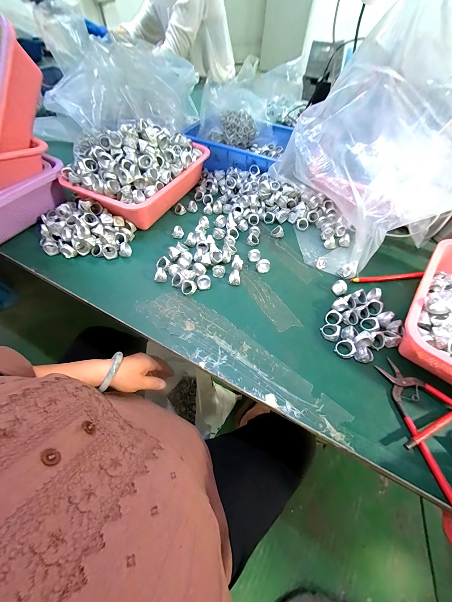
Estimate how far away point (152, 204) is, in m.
0.447
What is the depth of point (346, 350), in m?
0.349
